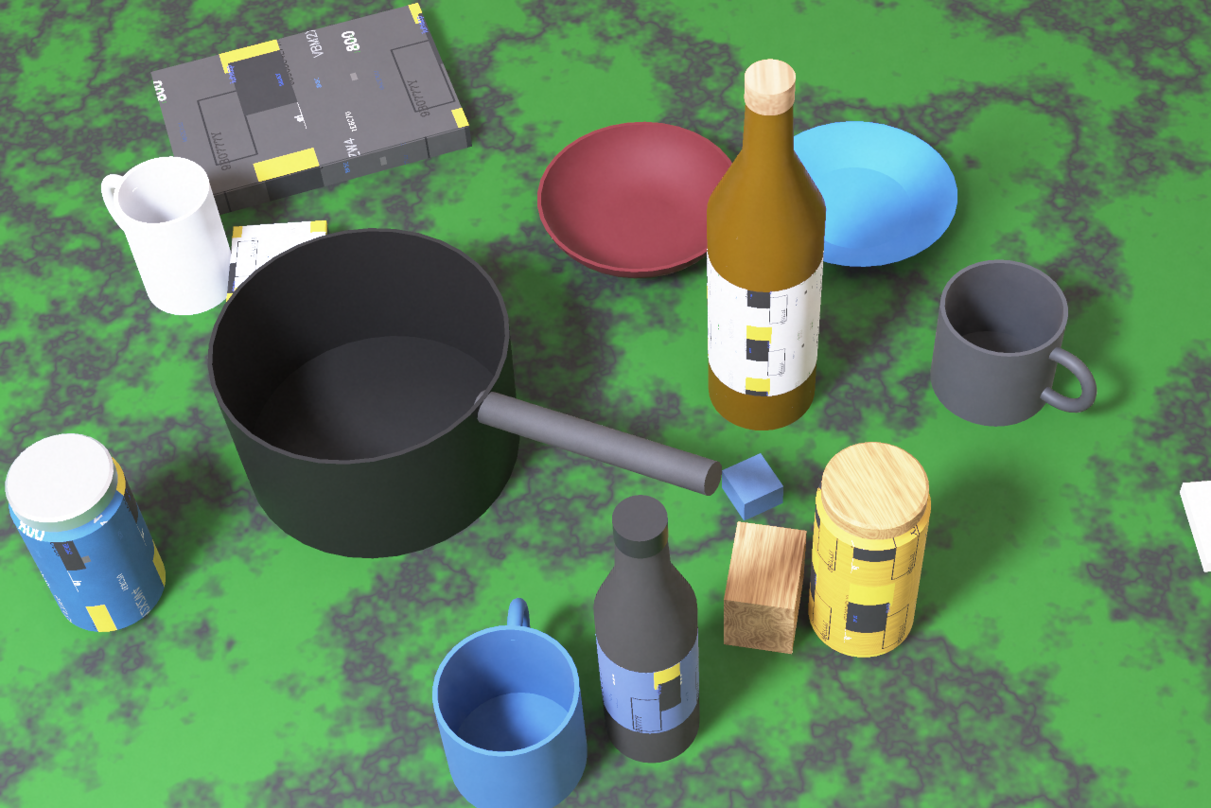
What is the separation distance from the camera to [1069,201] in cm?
145.4

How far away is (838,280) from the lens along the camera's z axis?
1.42 m

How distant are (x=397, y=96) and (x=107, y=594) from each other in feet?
1.64

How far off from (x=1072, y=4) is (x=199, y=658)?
0.89 metres

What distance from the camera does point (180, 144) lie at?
150.6 cm

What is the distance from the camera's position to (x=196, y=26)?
1623 mm

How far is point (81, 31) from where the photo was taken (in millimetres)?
1627

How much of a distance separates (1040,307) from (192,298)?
2.024ft

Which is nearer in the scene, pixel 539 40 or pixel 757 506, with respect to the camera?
pixel 757 506

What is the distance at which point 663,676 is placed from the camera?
110.2cm

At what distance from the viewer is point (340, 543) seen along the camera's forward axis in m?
1.28

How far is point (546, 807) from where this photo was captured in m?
1.17

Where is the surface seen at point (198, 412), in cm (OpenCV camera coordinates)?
(-29.4, 0.6, 137.3)

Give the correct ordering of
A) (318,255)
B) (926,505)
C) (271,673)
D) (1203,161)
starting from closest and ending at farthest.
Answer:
(926,505) < (271,673) < (318,255) < (1203,161)

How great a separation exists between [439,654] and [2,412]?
39.1 centimetres

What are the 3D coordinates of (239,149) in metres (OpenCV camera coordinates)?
(-0.288, -0.201, 1.500)

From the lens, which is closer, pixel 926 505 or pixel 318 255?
pixel 926 505
